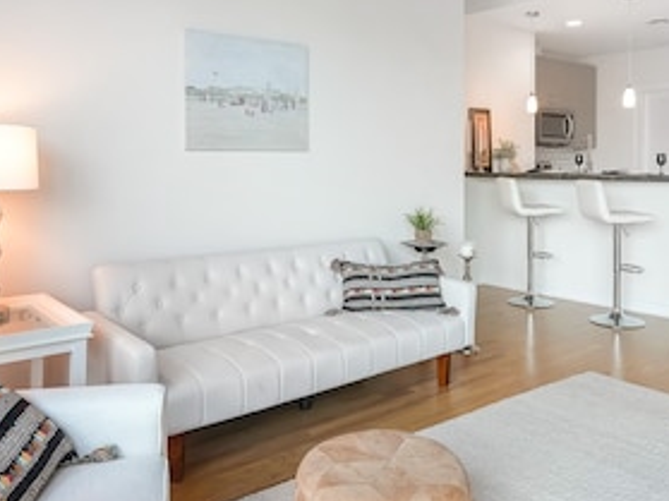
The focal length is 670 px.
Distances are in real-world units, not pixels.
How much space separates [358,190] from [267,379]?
172 cm

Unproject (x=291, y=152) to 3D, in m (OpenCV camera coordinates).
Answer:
(-0.25, -0.59, 3.88)

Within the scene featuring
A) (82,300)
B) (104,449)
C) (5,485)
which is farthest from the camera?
(82,300)

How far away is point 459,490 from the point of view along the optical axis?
1813mm

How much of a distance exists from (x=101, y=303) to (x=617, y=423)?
7.88ft

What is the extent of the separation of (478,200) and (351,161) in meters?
2.55

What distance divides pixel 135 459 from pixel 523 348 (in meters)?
3.04

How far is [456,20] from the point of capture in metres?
4.71

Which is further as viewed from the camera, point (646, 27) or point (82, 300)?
point (646, 27)

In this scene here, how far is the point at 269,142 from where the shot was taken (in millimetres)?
3768

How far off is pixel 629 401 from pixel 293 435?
1.69 meters

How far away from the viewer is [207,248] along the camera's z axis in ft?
11.8

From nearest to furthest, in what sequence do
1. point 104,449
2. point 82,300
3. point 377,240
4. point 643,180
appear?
point 104,449
point 82,300
point 377,240
point 643,180

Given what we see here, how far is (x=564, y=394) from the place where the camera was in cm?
350

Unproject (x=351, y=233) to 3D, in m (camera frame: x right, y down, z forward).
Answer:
(0.12, -0.13, 4.28)

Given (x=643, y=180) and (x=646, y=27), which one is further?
(x=646, y=27)

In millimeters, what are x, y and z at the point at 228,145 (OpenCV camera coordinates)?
(-569, -589, 3611)

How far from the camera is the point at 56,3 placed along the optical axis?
3.00m

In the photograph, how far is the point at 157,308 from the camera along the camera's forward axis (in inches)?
124

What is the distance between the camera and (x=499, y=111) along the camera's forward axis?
6799 mm

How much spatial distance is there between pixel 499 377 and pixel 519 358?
409 mm

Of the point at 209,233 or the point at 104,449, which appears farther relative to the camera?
the point at 209,233

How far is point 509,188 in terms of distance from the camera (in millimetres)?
5541
